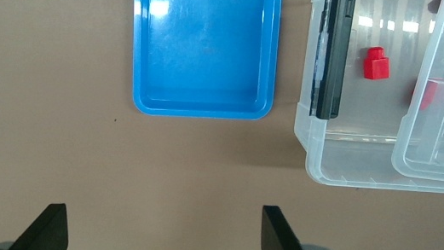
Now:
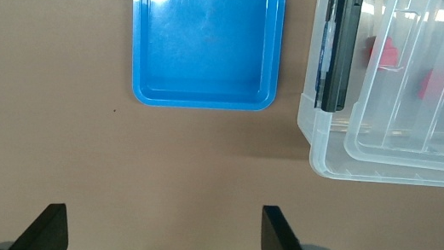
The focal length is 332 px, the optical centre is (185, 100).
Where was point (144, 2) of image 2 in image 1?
[144, 16]
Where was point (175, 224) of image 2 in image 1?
[175, 233]
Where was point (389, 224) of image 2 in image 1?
[387, 233]
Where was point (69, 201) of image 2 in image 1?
[70, 206]
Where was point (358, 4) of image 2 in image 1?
[349, 16]
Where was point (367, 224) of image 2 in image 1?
[366, 233]
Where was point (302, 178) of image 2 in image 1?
[300, 187]
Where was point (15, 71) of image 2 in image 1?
[19, 81]
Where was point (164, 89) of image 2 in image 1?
[163, 99]
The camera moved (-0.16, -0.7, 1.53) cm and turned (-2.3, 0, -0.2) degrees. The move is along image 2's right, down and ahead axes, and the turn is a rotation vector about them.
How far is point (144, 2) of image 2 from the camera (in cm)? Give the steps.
Match in image 1: (144, 16)
Lens distortion: small
Without the rotation = (144, 16) rotated by (2.3, 0, 0.2) degrees = (144, 2)
Parallax in x = 144 - 144 = 0 px, too small to triangulate
Depth by eye: about 59.0 cm
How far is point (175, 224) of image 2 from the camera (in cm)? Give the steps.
Match in image 1: (175, 233)
Lens distortion: small
Without the rotation = (175, 233) rotated by (2.3, 0, 0.2) degrees = (175, 218)
Parallax in y = 218 - 224 = -6 px, too small to triangulate
Depth by eye: about 70.5 cm
